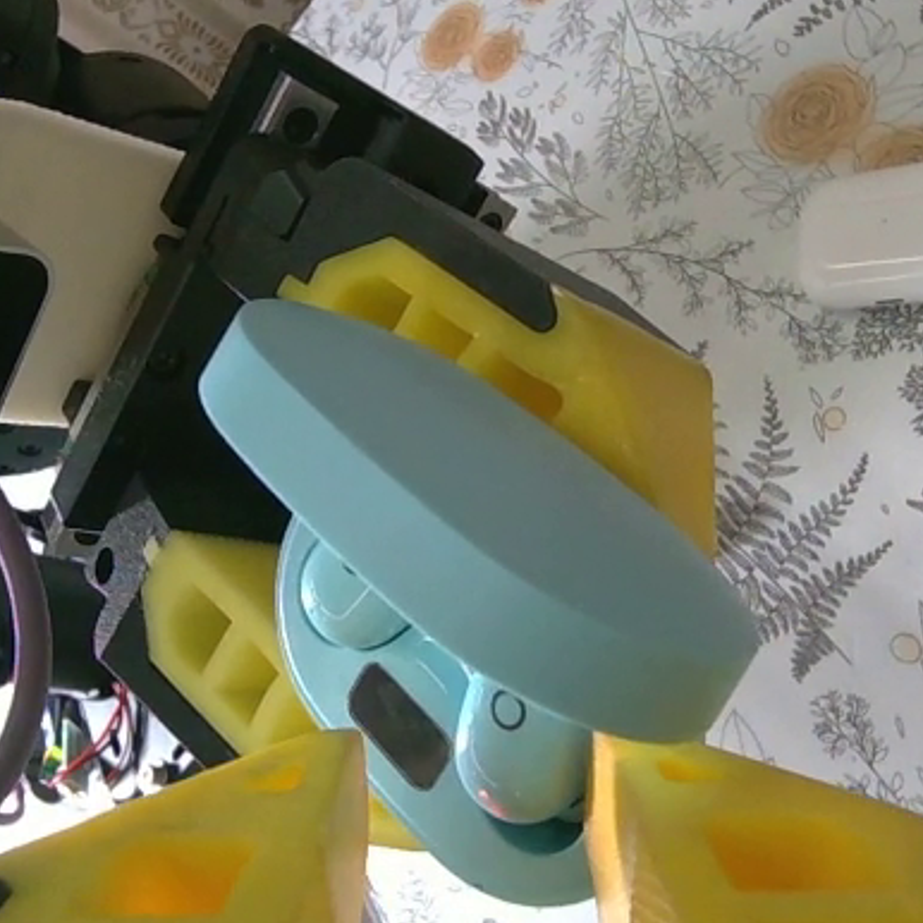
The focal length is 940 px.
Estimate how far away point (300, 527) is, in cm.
11.9
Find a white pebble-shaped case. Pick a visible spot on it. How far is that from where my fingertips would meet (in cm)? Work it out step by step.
Where the fingertips would meet: at (482, 771), depth ≈ 9.3 cm
White pebble-shaped case: at (900, 233), depth ≈ 28.2 cm
Ahead = object depth - fingertip depth = 28.2 - 9.3 = 18.9 cm
Right of the fingertips ≈ 12.9 cm
Down from the fingertips ≈ -9.1 cm
Total distance = √(ahead² + right² + down²) = √(18.9² + 12.9² + (-9.1)²) = 24.6 cm
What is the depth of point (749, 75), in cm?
35.9
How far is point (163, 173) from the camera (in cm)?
14.8
